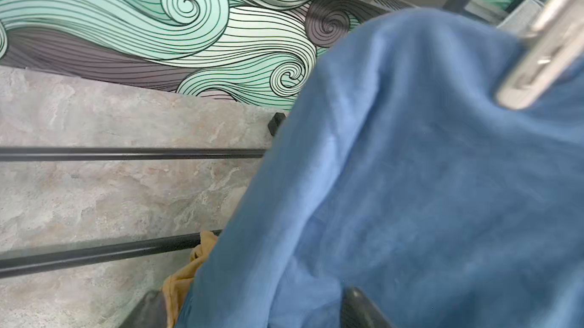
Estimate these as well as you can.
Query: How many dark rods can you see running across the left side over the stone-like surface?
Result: Two
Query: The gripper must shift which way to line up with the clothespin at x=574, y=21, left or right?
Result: Right.
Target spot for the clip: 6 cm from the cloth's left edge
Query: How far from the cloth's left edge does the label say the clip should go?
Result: The label says the clip should go 6 cm from the cloth's left edge.
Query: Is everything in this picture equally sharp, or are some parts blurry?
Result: No, the nearby things, like the blue fabric, are blurry, while the swirly pattern behind is sharper.
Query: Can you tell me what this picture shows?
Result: A blue cloth hangs close to the camera with a pale clip on it, in front of dark rods, a mottled stone-like surface and a green and grey swirl pattern.
